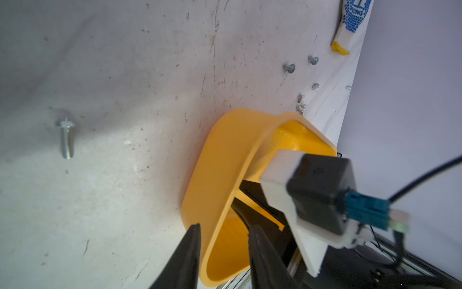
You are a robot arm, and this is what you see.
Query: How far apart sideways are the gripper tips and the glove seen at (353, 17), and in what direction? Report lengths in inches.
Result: Right: 9.3 inches
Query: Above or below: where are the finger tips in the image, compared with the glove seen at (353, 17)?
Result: Below
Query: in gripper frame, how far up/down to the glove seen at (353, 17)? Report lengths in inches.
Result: Up: 5.8 inches
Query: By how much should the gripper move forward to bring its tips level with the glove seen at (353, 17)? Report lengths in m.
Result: 0.303 meters
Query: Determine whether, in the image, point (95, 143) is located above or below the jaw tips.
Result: Above
